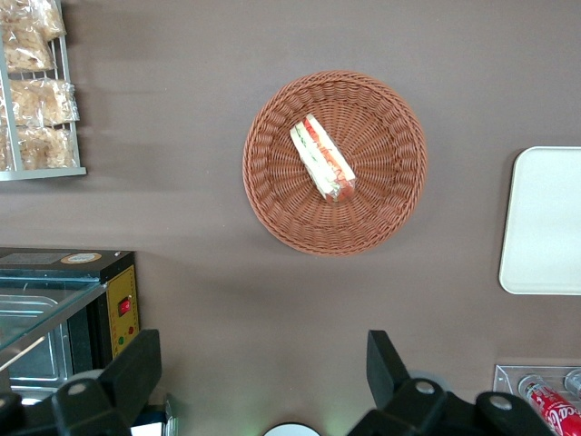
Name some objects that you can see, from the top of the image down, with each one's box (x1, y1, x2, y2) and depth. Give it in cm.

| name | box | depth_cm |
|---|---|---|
| bagged bread | [2, 19, 54, 73] | 55.0 |
| gray wire rack | [0, 35, 86, 181] | 58.3 |
| brown wicker basket | [243, 71, 427, 256] | 59.1 |
| bagged bread | [0, 78, 79, 126] | 56.6 |
| bagged bread | [0, 127, 78, 171] | 57.8 |
| white tray | [499, 146, 581, 295] | 63.2 |
| black toaster oven | [0, 248, 139, 403] | 45.7 |
| red soda can | [518, 375, 581, 436] | 60.1 |

